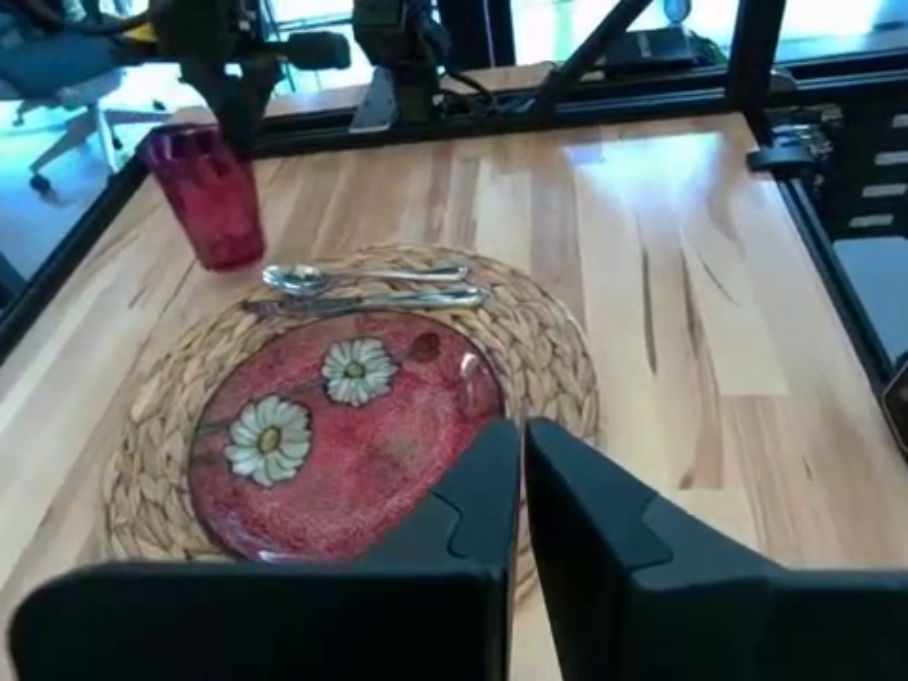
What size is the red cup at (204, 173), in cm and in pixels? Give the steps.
True span ≈ 14.4 cm
Edges: (178, 125), (252, 264)
Span in pixels = sqrt((252 - 178)^2 + (264 - 125)^2) = 157 px
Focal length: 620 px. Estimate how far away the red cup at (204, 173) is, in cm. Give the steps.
Distance = focal length * true span / span in pixels = 620 * 14.4 / 157 = 56.9 cm
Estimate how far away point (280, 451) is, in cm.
43.8
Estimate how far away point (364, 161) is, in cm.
74.7
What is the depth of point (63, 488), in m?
0.47
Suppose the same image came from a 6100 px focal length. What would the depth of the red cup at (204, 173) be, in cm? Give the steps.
Distance = focal length * true span / span in pixels = 6100 * 14.4 / 157 = 559.5 cm
